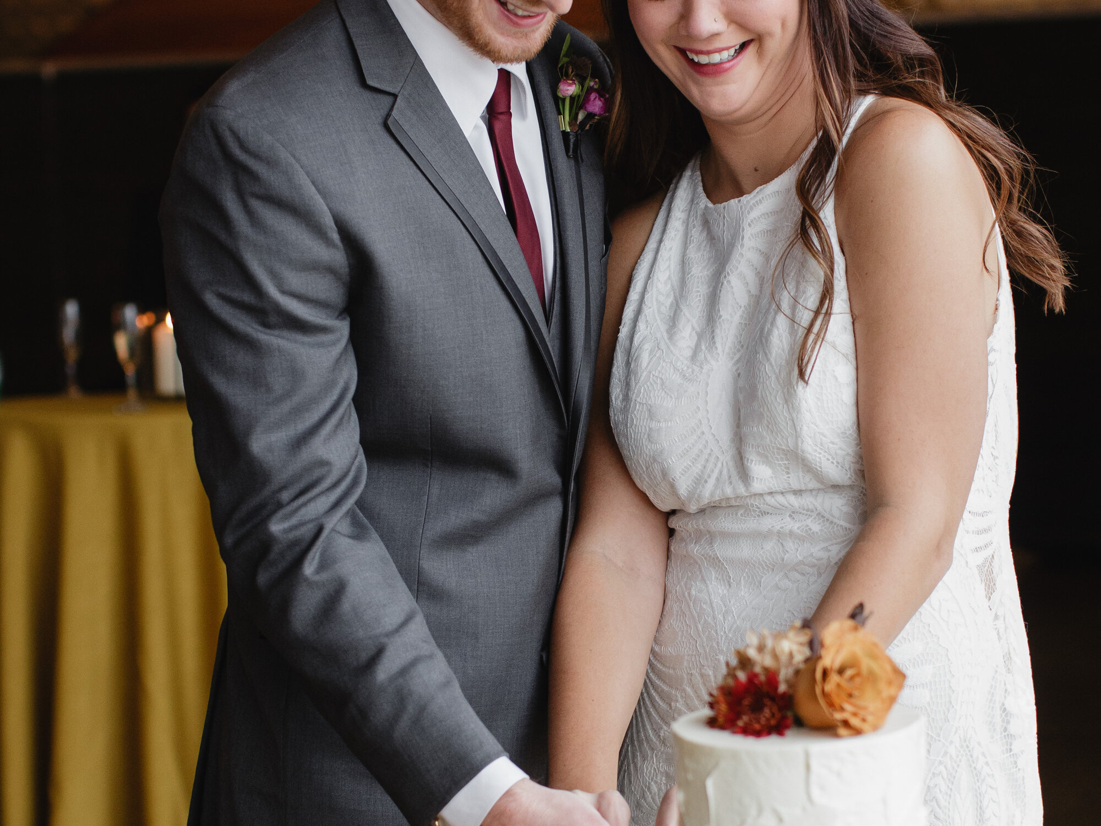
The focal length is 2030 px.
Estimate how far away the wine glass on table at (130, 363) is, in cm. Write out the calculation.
Endpoints: (133, 303), (133, 410)
Physical size ≈ 26.0 cm
Apparent size = 410 - 303 = 107 px
Distance = focal length * physical size / apparent size = 2030 * 26.0 / 107 = 493.3 cm
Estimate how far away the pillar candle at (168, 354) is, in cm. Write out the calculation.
Endpoints: (169, 311), (178, 397)
Physical size ≈ 21.9 cm
Apparent size = sqrt((178 - 169)^2 + (397 - 311)^2) = 86 px
Distance = focal length * physical size / apparent size = 2030 * 21.9 / 86 = 516.9 cm
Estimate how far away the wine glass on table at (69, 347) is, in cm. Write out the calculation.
Endpoints: (69, 298), (69, 397)
Physical size ≈ 26.1 cm
Apparent size = 397 - 298 = 99 px
Distance = focal length * physical size / apparent size = 2030 * 26.1 / 99 = 535.2 cm
